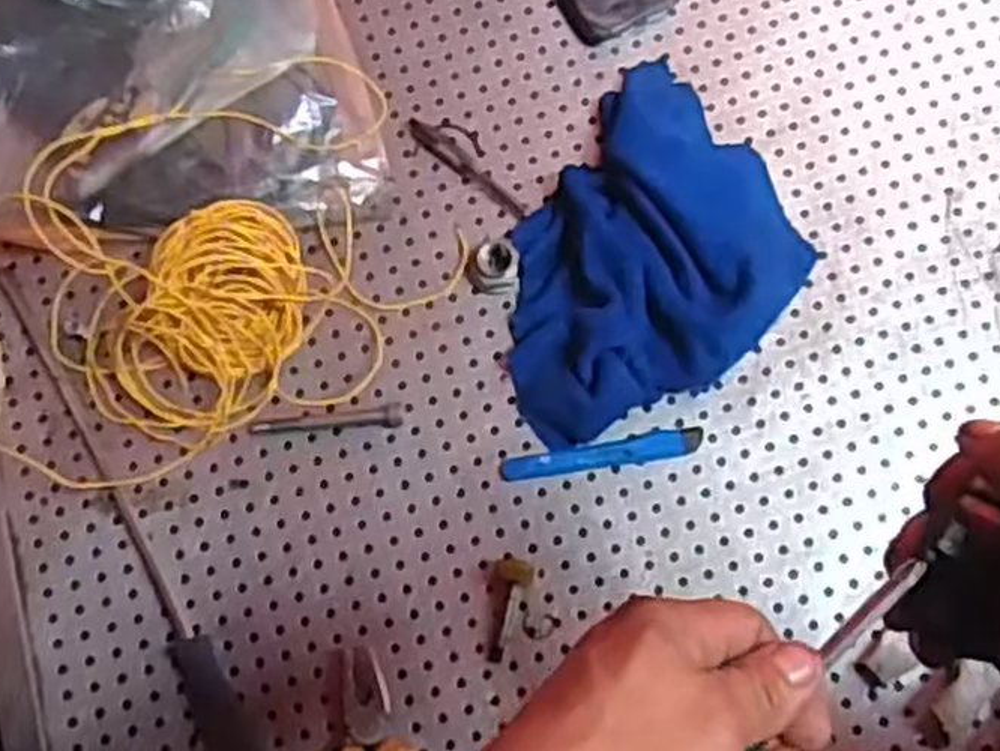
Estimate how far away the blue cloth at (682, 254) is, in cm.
70.8
